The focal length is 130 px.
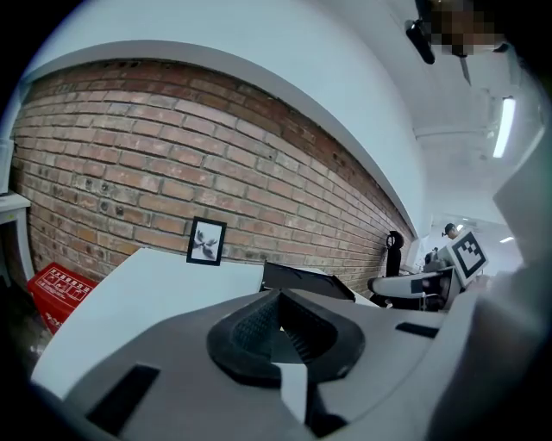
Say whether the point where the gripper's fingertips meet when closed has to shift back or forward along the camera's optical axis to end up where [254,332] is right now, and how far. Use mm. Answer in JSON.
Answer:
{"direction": "back", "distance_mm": 45}

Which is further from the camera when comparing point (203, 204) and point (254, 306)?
point (203, 204)

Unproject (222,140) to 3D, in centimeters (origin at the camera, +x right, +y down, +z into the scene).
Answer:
(-19.2, -28.3, 39.1)

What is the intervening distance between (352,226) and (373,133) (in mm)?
582

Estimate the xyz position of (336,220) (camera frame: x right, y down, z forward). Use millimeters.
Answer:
(340, -10, 704)

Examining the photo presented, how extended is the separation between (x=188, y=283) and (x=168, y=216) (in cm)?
23.3

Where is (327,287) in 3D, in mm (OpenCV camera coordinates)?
(140, 183, 328)

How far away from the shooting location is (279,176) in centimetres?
51.0

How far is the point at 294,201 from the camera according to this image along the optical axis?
558 millimetres

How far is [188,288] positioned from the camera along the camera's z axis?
26.1 cm

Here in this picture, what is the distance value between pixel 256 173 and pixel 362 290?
4.670 feet

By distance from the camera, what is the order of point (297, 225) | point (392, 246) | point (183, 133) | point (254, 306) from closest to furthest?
point (254, 306)
point (183, 133)
point (297, 225)
point (392, 246)

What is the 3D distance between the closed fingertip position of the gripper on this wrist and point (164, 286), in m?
0.307

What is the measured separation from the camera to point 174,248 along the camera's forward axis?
0.374 meters

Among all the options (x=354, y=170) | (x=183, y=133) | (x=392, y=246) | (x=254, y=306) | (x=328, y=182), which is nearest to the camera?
(x=254, y=306)

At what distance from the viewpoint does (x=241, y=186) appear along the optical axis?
1.476 feet

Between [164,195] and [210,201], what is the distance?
0.518ft

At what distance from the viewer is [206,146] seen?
0.373 metres

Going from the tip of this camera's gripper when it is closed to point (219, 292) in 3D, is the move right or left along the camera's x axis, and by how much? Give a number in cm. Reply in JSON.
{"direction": "left", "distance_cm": 15.5}

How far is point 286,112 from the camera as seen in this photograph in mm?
470

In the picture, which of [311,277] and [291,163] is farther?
[291,163]

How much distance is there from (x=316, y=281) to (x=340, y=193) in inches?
20.99

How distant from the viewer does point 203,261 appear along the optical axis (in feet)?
1.267

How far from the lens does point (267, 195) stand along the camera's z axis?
0.499 metres

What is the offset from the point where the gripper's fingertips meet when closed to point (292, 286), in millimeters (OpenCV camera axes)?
(29, 101, 181)

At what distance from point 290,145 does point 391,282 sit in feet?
1.864

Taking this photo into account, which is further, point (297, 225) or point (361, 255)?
point (361, 255)
